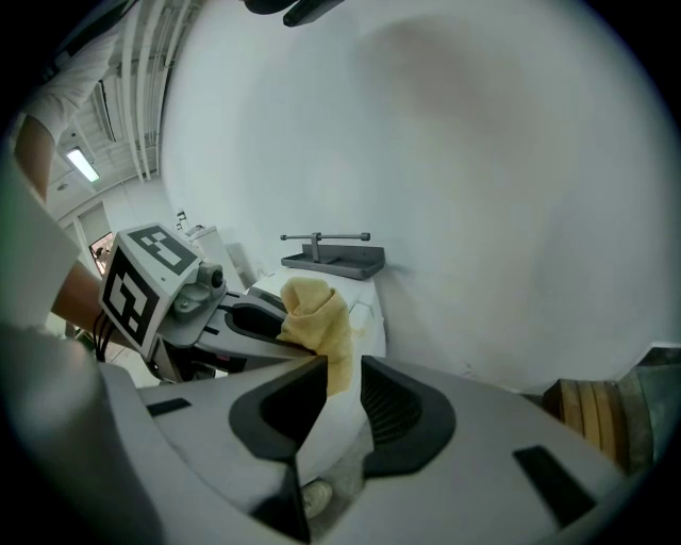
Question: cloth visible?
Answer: yes

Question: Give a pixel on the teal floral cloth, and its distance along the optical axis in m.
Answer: not in view

